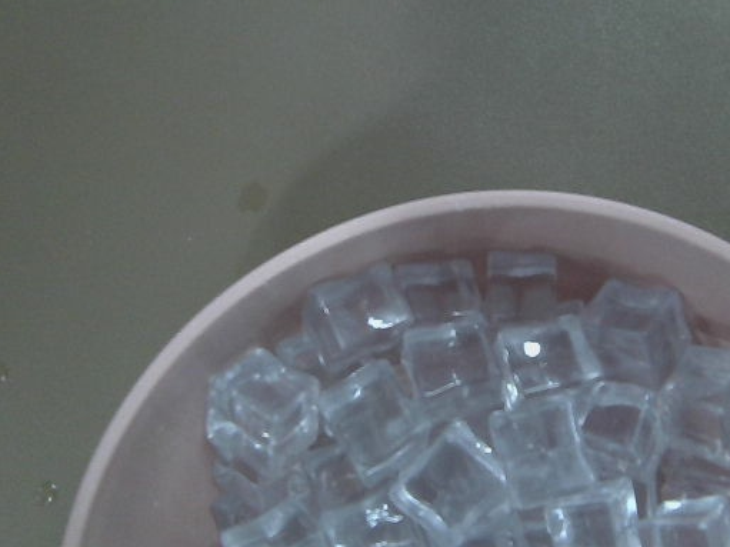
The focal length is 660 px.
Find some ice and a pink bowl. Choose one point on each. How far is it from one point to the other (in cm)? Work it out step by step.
Ice: pixel (637, 330), depth ≈ 18.2 cm
Pink bowl: pixel (139, 536), depth ≈ 16.9 cm
Difference across the image ≈ 14.2 cm
Depth difference = 18.2 - 16.9 = 1.3 cm
Total distance = sqrt(difference across the image^2 + depth difference^2) = sqrt(14.2^2 + 1.3^2) = 14.3 cm
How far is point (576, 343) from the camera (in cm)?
18.0
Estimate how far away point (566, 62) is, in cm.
24.0
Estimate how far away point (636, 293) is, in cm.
18.3
